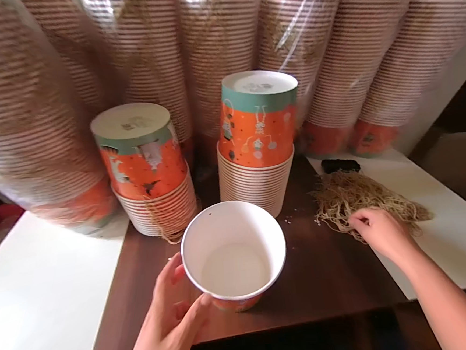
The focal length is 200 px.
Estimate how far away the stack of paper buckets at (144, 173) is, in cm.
41.5
